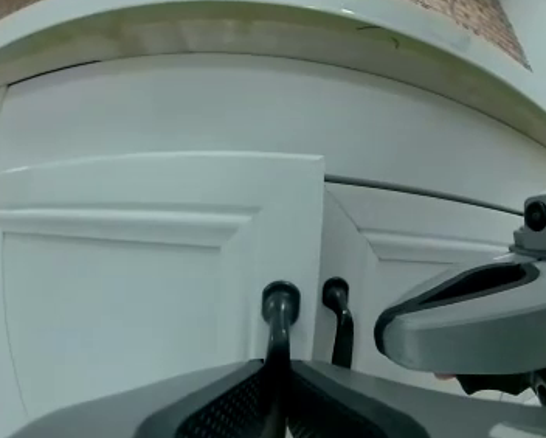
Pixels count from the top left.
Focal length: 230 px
How much distance separates the camera from point (x=478, y=107)? Report lengths in cm. Round it.
=> 17
From this vantage point, how far off is point (x=323, y=135)? Report lengths in cm. Round it.
=> 16
What depth would a depth sensor at the camera report for point (x=433, y=115)? Report lengths in cm. Round it.
=> 17
From the camera, how far is point (x=100, y=92)? Report lengths in cm. Round it.
=> 15
Can you measure point (x=281, y=111) to point (x=101, y=139)? Report lengths in cm. Round it.
=> 13
